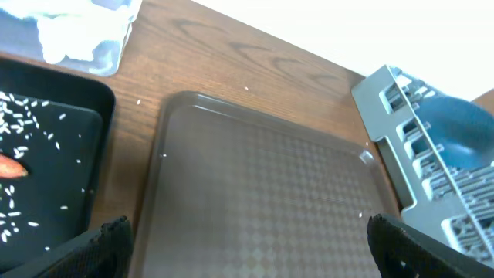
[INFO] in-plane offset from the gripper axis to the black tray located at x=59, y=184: Left: 17 centimetres, down: 6 centimetres.
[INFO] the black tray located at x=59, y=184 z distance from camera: 23 centimetres.
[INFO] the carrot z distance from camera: 21 centimetres.
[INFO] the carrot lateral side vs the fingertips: Left.
